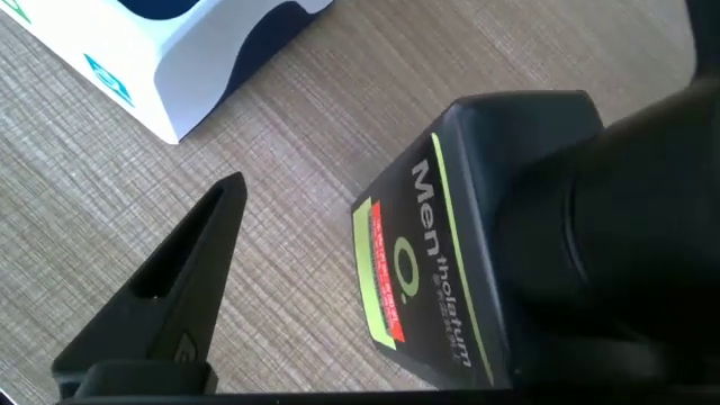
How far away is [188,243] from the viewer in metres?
0.093

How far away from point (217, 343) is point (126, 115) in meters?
0.109

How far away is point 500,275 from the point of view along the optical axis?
0.074m

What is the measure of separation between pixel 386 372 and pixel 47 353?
13.6 cm

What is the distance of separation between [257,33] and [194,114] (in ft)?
0.145

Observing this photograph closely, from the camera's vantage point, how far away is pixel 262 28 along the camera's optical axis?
157 millimetres

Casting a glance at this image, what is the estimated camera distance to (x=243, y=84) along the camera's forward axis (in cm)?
17.7

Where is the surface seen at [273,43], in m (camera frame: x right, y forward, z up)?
(-0.040, 0.173, 0.074)

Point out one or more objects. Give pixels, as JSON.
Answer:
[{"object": "green-and-red label", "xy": [451, 259]}]

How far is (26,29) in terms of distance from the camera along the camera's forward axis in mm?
161

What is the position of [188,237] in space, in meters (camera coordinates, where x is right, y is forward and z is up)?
(-0.044, 0.093, -0.010)

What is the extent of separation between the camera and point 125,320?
7.1 centimetres

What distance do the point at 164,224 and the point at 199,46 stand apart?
0.246ft

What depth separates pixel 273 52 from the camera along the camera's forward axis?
0.590ft

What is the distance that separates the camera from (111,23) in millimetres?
116
